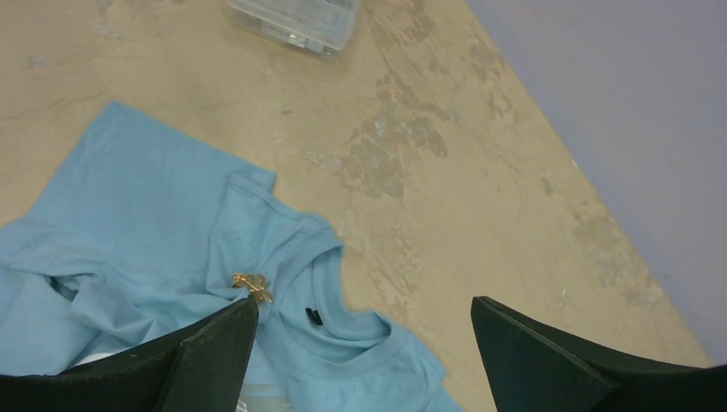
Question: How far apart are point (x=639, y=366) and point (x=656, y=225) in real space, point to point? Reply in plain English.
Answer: About 20.1 inches, straight-line.

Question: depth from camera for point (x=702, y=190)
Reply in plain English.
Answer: Close to 16.2 inches.

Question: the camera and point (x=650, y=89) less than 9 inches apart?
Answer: no

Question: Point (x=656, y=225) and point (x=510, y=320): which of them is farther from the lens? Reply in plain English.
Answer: I think point (x=656, y=225).

